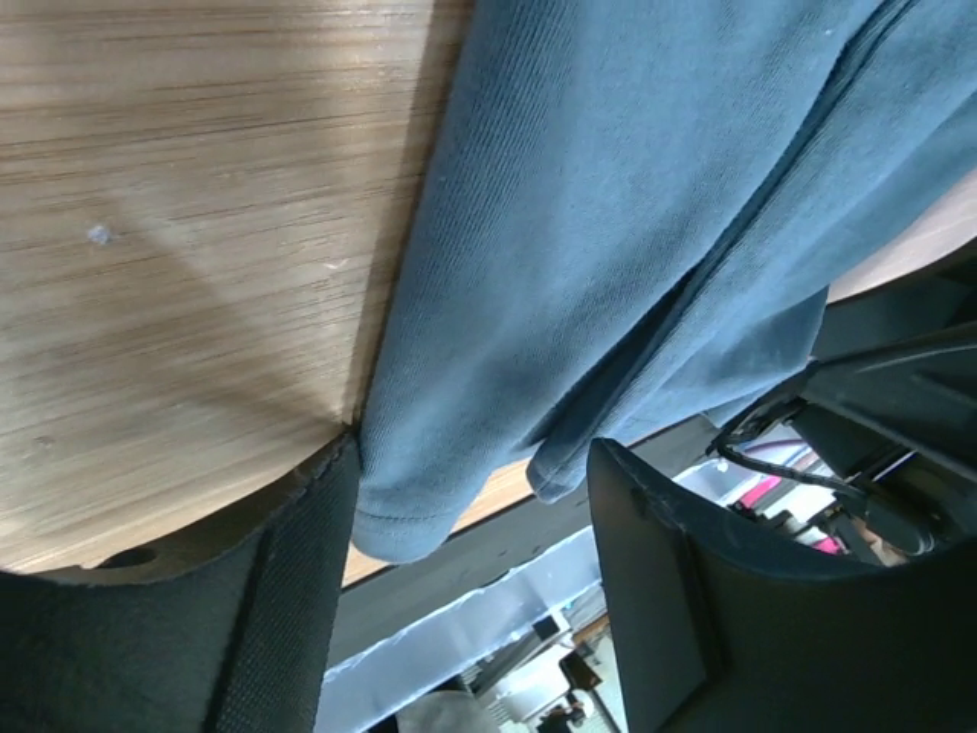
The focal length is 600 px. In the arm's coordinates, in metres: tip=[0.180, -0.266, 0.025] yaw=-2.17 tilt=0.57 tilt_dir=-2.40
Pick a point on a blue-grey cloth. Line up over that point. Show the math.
Blue-grey cloth: at (660, 174)
Going straight down, the gripper lands at: (471, 435)
Error right in the picture ≈ 0.045 m
Error up in the picture ≈ 0.061 m
Picture right, in the arm's axes = (cos(yaw), sin(yaw)) = (cos(-2.17), sin(-2.17)) = (-0.564, -0.826)
Picture up, in the arm's axes = (-sin(yaw), cos(yaw)) = (0.826, -0.564)
Move = error right × picture right + error up × picture up = 0.045 × (-0.564, -0.826) + 0.061 × (0.826, -0.564) = (0.025, -0.072) m
New position = tip + move = (0.180, -0.266) + (0.025, -0.072) = (0.205, -0.338) m
Distance to move = √(0.025² + (-0.072)²) = 0.076 m
Lined up already (within 0.02 m)? 0.076 ≥ 0.02, so no
